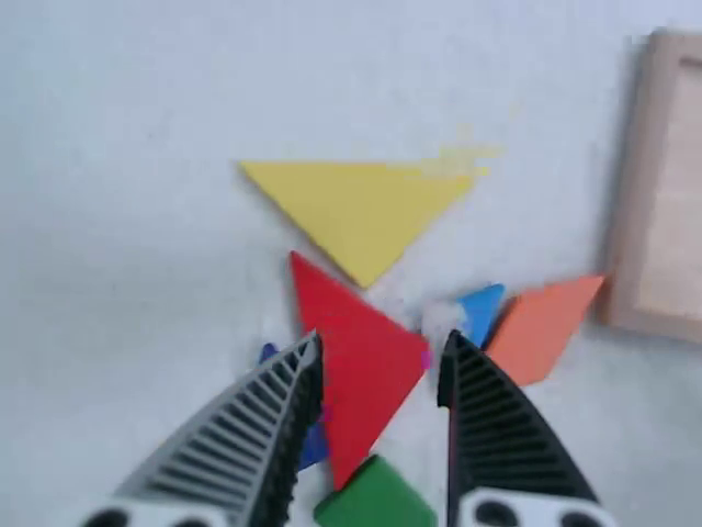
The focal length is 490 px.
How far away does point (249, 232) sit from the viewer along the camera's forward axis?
19.5 cm

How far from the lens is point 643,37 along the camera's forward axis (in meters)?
0.197

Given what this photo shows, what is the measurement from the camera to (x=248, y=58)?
194 mm

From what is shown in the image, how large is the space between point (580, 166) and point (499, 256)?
48mm

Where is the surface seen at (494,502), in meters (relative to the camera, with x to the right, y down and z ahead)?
(0.022, 0.036, 0.076)

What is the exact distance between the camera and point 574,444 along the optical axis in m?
0.198

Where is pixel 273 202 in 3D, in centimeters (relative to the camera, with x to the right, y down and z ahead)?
(-3.1, -2.5, 19.6)

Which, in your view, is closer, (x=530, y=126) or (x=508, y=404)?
(x=508, y=404)

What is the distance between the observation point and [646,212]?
19.7 centimetres

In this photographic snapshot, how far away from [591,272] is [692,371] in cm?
5.6

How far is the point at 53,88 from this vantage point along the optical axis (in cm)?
19.4

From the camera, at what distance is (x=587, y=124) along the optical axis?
0.197m

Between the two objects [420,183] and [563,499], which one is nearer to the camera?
[563,499]

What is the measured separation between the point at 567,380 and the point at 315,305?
0.104 metres

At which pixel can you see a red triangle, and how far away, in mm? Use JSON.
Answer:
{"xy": [357, 362], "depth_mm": 188}

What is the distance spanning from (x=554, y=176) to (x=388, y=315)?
86mm

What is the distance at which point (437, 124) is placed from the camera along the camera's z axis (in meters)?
0.196

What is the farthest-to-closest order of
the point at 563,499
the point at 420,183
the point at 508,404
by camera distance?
the point at 420,183, the point at 508,404, the point at 563,499
